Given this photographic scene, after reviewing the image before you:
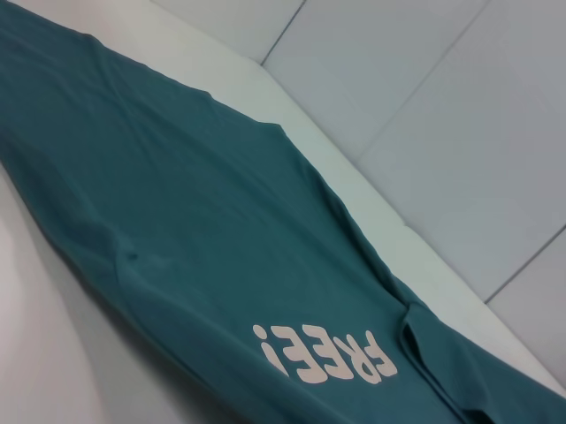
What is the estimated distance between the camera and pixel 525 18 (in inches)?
37.87

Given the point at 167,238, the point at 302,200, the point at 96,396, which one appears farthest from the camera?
the point at 302,200

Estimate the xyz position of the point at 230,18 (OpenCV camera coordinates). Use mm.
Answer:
(-105, -439, 1208)

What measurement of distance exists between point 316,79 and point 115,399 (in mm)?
1055

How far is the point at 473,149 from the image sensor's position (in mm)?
979

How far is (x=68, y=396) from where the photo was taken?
0.262 meters

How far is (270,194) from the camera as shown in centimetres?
61.9

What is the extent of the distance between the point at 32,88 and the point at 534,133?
0.784 meters

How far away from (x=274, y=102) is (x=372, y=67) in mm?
224

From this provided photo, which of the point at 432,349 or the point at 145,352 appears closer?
the point at 145,352

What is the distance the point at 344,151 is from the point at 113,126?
711mm

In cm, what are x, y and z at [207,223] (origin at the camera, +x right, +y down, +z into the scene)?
(-6.3, 0.8, 48.5)

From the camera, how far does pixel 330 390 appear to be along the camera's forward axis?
404 mm

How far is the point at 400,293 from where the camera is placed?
0.632 m

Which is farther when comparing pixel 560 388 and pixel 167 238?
pixel 560 388

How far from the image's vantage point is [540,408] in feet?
1.955

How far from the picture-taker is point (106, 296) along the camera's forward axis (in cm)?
32.9

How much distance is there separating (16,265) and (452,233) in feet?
2.682

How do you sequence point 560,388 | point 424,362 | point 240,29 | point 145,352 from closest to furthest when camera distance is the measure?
1. point 145,352
2. point 424,362
3. point 560,388
4. point 240,29

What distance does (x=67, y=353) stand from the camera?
0.282 metres

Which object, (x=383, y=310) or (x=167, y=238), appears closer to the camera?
(x=167, y=238)

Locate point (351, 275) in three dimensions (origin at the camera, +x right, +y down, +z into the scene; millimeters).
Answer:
(82, 67, 599)

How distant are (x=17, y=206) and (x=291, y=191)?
393 mm
